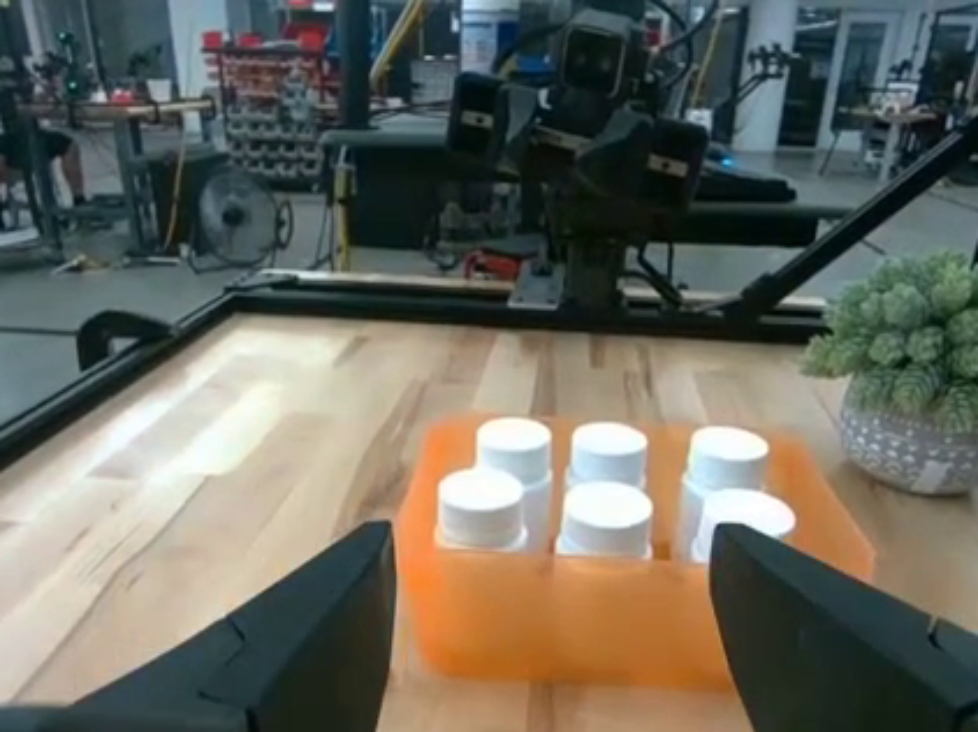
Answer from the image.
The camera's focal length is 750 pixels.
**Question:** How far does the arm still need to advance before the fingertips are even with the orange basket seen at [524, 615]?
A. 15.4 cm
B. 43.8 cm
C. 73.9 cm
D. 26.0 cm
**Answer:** A

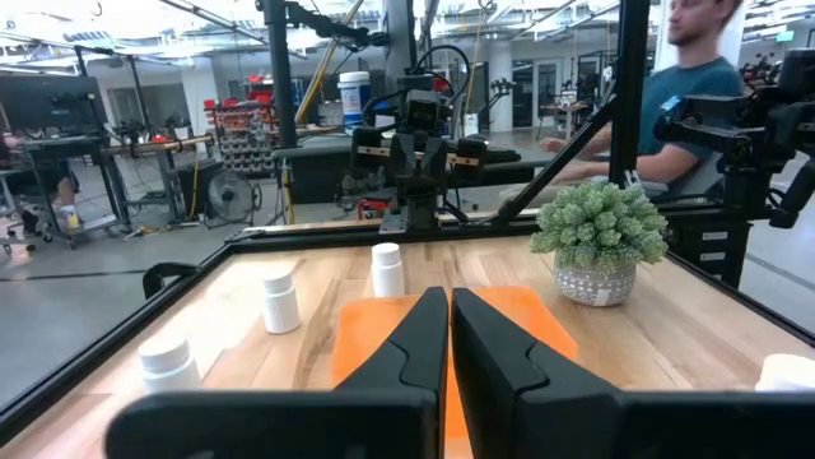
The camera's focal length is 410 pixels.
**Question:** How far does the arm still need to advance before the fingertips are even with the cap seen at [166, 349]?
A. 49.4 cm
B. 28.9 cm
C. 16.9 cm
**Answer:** C

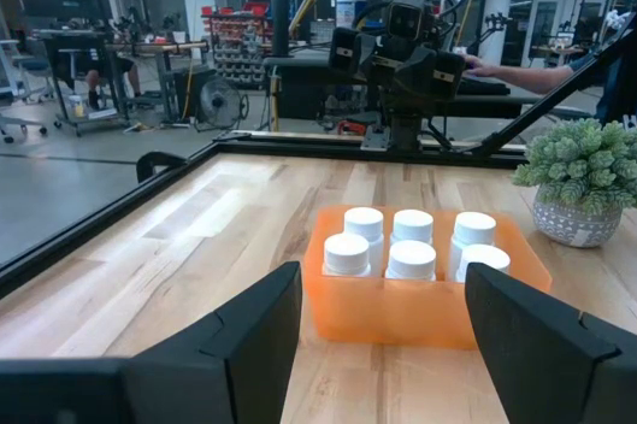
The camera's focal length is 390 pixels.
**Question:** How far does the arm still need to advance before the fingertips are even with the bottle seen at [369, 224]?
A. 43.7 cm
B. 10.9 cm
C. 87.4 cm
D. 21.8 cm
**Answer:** D

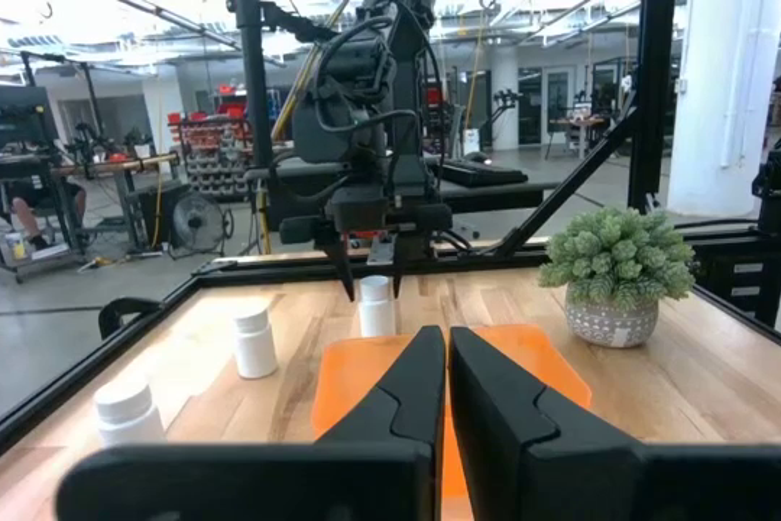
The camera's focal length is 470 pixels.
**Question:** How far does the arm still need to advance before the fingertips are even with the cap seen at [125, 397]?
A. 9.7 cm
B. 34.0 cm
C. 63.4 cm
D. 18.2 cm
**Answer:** D

